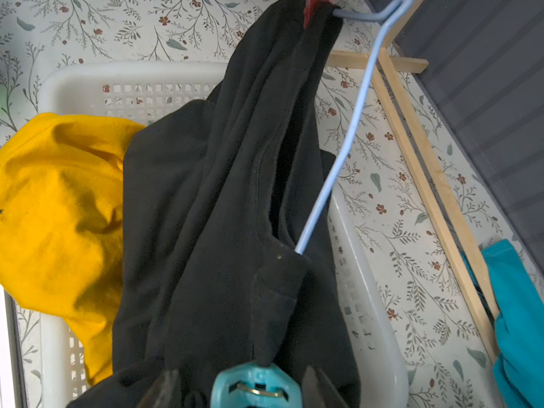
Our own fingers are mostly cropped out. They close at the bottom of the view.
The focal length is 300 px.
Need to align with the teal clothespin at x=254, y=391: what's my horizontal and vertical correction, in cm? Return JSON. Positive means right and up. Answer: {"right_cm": 0.3, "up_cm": -2.6}
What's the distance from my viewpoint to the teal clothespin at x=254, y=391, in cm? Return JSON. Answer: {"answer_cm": 12.1}
